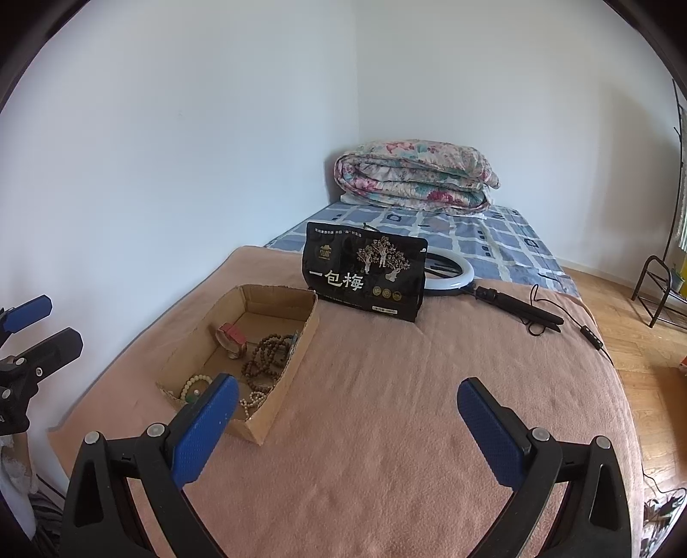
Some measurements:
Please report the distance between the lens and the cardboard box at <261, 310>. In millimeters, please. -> 490 millimetres.
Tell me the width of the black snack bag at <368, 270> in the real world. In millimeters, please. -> 145 millimetres.
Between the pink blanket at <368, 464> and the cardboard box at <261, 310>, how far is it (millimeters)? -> 340 millimetres.
